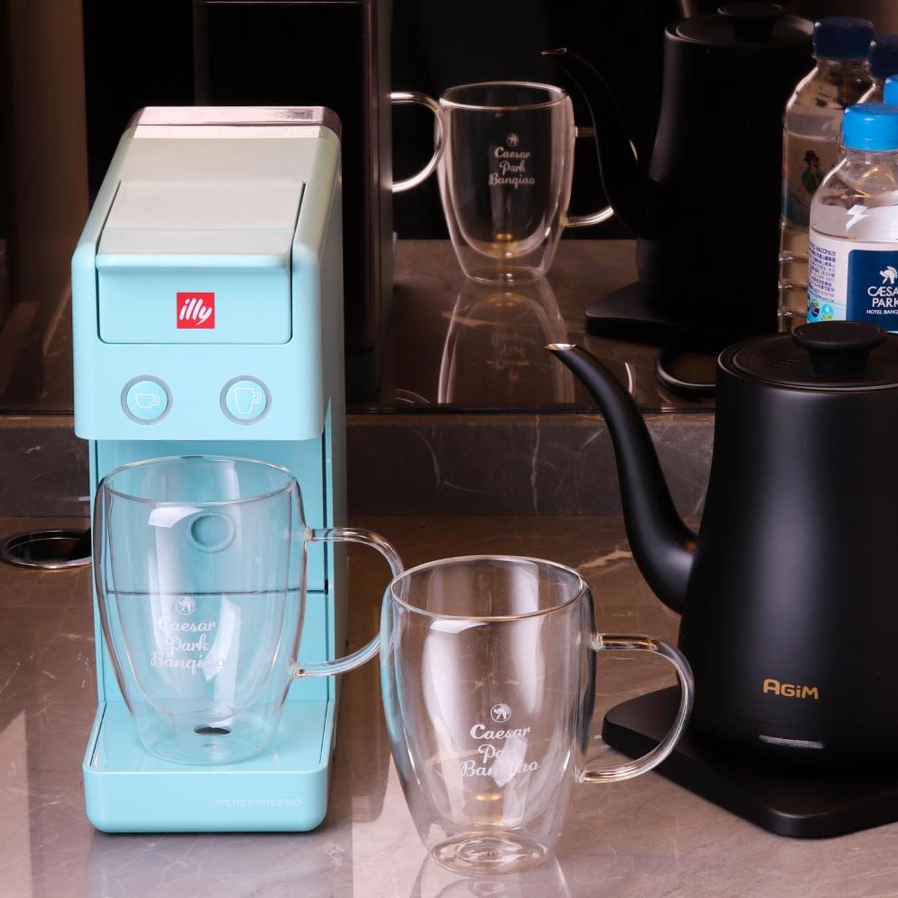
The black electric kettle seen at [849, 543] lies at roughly 125 centimetres from the camera.
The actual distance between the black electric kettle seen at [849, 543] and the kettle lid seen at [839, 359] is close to 8 centimetres.
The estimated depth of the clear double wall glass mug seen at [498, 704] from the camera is 119 centimetres.
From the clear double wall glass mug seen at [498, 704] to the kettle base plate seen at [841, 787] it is 18 centimetres.
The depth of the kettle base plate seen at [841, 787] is 127 centimetres.
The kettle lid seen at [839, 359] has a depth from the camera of 125 centimetres.
